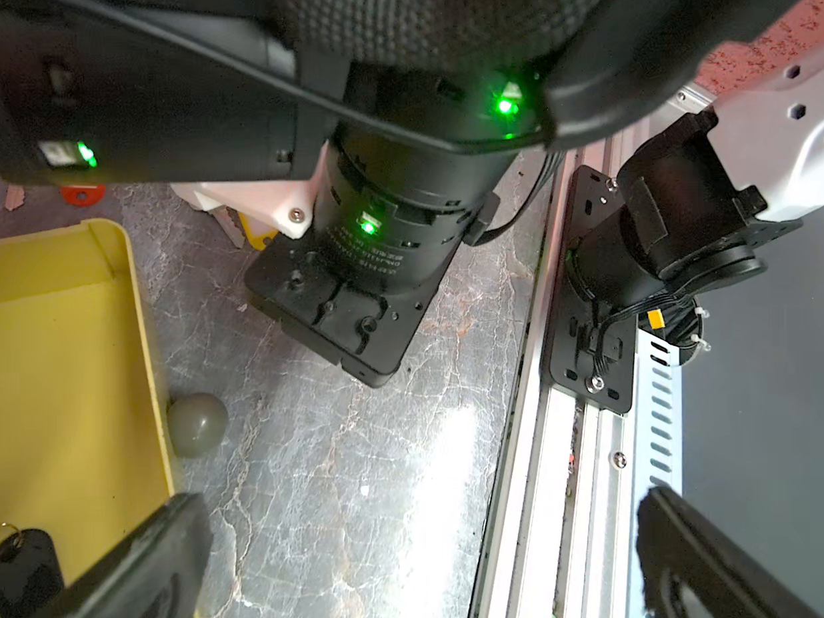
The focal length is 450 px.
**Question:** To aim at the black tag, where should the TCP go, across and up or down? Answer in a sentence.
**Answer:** To line the gripper up with the black tag, it should move 17 centimeters to the left and 12 centimeters down.

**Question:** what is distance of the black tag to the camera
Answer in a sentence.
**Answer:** The distance from the camera to the black tag is 20 centimeters.

